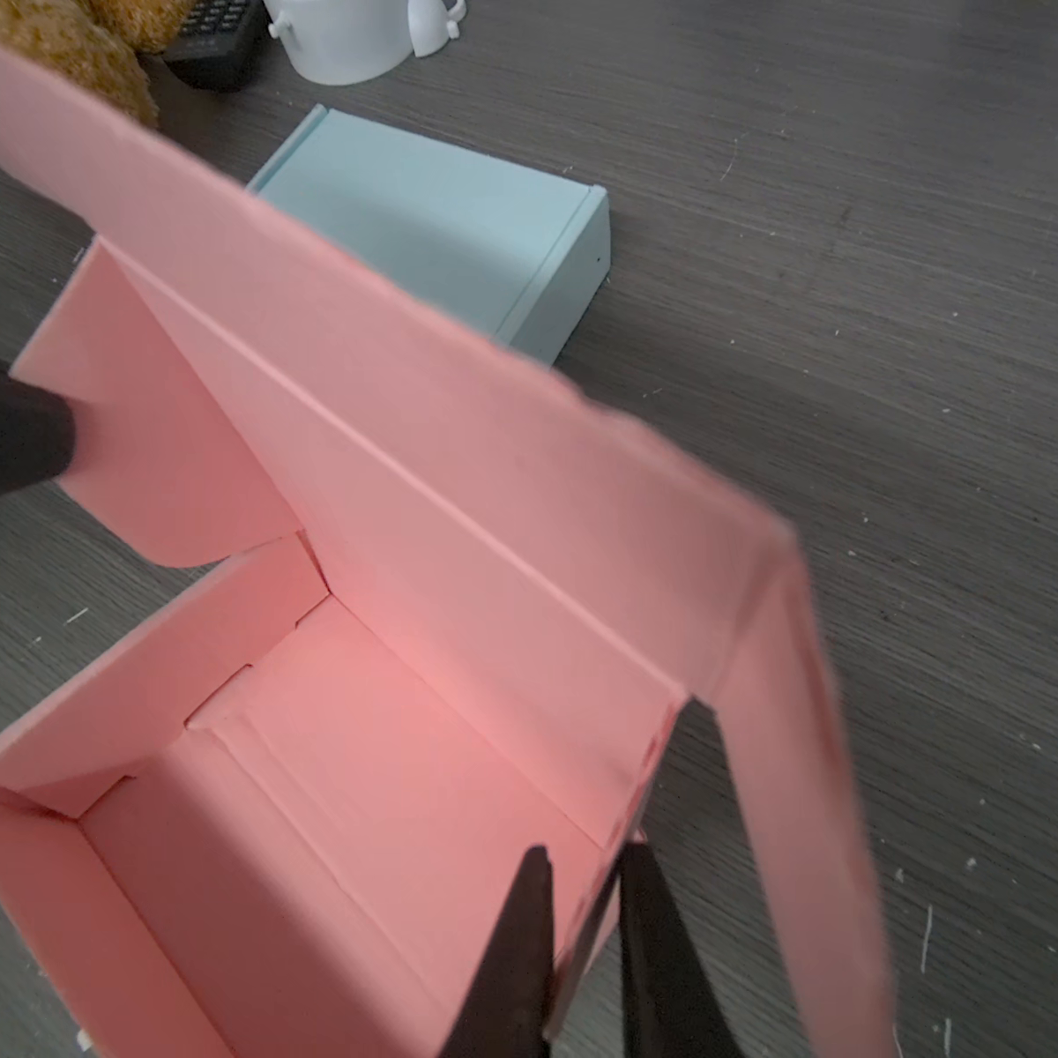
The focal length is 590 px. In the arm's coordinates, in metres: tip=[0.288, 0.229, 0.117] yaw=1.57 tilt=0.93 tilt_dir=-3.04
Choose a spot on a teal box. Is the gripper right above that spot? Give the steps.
Teal box: pixel (482, 233)
Where the gripper would land: (629, 856)
Offset right in the picture ≈ -0.048 m
Offset up in the picture ≈ 0.213 m
Picture right, in the arm's axes = (cos(yaw), sin(yaw)) = (cos(1.57), sin(1.57)) = (0.001, 1.000)
Picture up, in the arm's axes = (-sin(yaw), cos(yaw)) = (-1.000, 0.001)
Move = offset right * picture right + offset up * picture up = -0.048 * (0.001, 1.000) + 0.213 * (-1.000, 0.001) = (-0.213, -0.048) m
Goal = tip + move = (0.288, 0.229) + (-0.213, -0.048) = (0.075, 0.181) m
Length of the move = sqrt((-0.213)^2 + (-0.048)^2) = 0.218 m
Lined up (within 0.02 m)? 0.218 >= 0.02, so no
